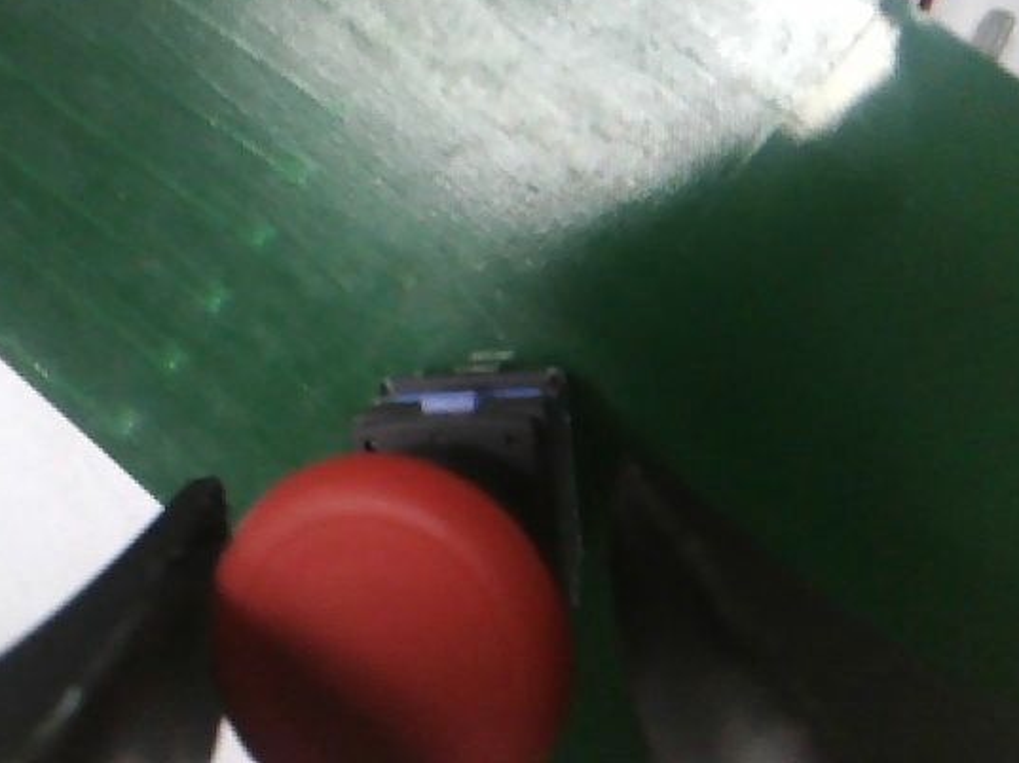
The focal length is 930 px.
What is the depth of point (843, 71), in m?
0.146
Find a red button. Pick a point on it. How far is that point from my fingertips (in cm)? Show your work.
Where the fingertips would meet: pixel (436, 542), depth ≈ 11.7 cm
Red button: pixel (393, 629), depth ≈ 8.6 cm
Ahead = object depth − fingertip depth = 8.6 − 11.7 = -3.1 cm
Right of the fingertips ≈ -0.5 cm
Down from the fingertips ≈ 0.0 cm
Straight-line distance = √(ahead² + right² + down²) = √((-3.1)² + (-0.5)² + 0.0²) = 3.1 cm
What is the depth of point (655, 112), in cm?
15.4
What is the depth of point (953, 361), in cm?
14.6
